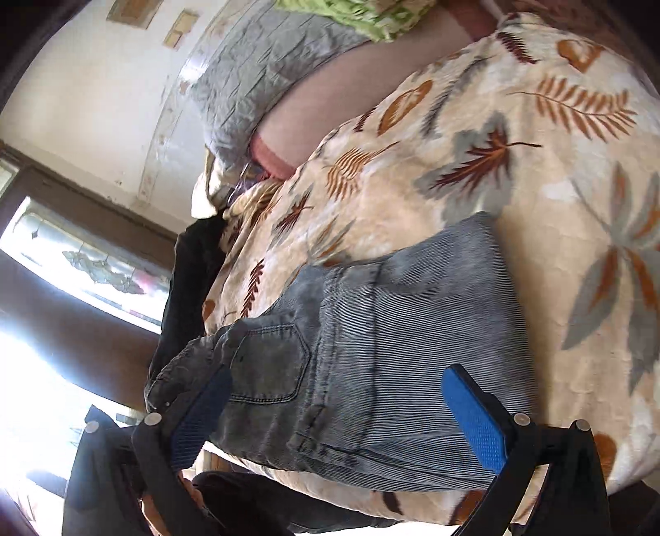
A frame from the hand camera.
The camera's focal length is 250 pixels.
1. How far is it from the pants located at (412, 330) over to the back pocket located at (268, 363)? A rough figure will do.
approximately 7 in
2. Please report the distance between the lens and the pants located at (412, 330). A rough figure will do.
approximately 7 in
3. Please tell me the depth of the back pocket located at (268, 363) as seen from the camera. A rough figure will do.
approximately 12 in
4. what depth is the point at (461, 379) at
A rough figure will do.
approximately 3 in
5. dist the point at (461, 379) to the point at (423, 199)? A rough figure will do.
approximately 8 in
